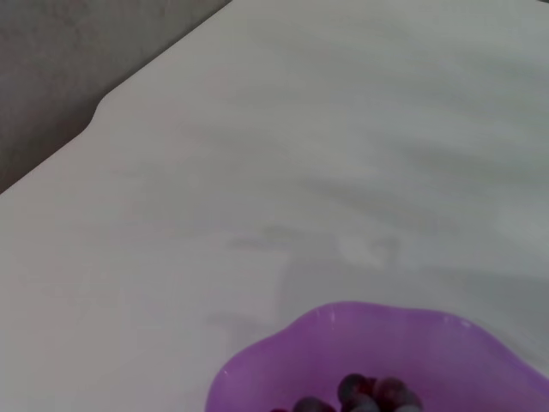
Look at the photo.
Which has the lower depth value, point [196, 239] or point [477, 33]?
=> Point [196, 239].
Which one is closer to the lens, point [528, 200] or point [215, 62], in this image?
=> Point [528, 200].
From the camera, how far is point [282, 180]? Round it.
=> 47 centimetres.
